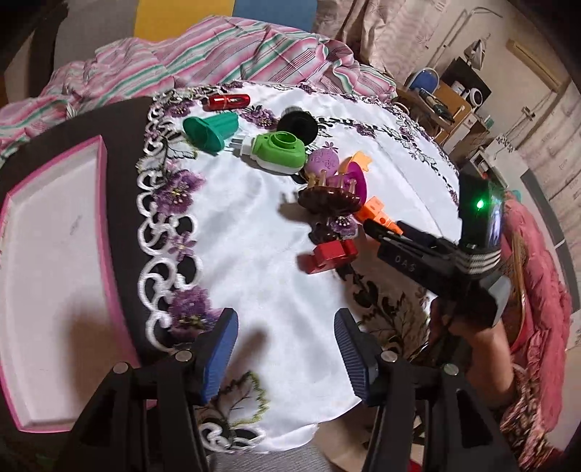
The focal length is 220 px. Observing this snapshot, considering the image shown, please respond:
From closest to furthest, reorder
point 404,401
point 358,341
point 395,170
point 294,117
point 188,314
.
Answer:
point 404,401, point 358,341, point 188,314, point 294,117, point 395,170

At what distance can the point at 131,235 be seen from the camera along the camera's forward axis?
17.8 centimetres

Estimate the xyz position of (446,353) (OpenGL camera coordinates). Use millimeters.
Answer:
(157, -97, -160)

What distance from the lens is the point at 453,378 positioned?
5.4 centimetres

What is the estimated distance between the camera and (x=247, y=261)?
195mm

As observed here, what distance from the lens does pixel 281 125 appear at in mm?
272

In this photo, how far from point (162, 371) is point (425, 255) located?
18.9cm

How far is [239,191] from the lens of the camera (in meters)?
0.229

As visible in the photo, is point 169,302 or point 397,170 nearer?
point 169,302

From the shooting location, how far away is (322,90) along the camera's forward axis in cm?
46.9

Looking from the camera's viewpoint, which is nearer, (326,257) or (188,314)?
(188,314)

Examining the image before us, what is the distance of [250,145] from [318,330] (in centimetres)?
21.6

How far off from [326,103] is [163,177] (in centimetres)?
40.6

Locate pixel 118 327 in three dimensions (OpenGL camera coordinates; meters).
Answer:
(-0.114, -0.050, -0.114)

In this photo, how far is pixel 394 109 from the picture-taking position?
58.0 cm

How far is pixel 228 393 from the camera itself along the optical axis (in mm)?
142

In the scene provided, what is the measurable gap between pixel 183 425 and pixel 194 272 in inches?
5.77

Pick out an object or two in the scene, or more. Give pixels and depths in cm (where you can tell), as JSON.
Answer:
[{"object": "red tube", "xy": [227, 101], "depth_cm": 28.7}, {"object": "teal cone", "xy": [210, 127], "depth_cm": 21.7}, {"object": "pink-rimmed white box", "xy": [47, 275]}]
